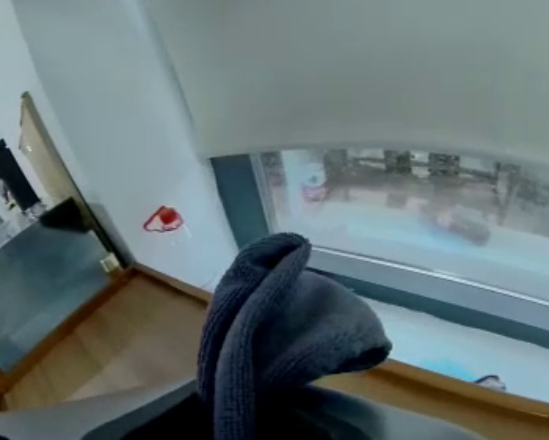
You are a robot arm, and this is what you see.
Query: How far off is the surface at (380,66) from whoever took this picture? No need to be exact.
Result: Roughly 242 mm.
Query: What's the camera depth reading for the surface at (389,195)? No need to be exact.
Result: Roughly 559 mm.
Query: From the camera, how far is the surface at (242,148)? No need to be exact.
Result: Roughly 401 mm.
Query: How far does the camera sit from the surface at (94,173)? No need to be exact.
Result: Roughly 313 mm.
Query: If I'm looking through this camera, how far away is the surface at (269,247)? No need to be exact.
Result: Roughly 95 mm.
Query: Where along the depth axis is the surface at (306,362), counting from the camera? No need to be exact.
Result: Roughly 67 mm.
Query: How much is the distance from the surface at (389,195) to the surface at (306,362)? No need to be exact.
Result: Roughly 568 mm.
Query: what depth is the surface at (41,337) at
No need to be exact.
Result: Roughly 227 mm.
